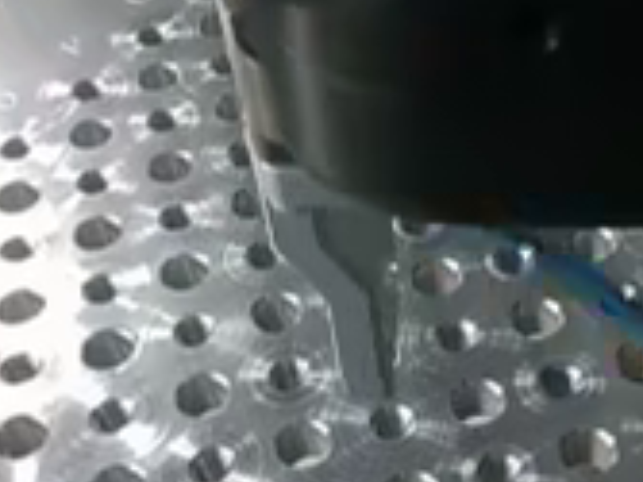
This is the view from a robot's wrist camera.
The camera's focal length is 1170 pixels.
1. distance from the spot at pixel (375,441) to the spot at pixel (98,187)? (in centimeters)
Approximately 8.3 centimeters.
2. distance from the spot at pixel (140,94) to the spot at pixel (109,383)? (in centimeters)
Approximately 7.4 centimeters.
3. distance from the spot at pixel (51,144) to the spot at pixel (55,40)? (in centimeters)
Approximately 3.4 centimeters.
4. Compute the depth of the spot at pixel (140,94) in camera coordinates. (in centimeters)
Approximately 25.1 centimeters.
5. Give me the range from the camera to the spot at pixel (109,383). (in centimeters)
Approximately 20.1 centimeters.
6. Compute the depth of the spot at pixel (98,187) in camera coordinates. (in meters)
Approximately 0.234 meters.
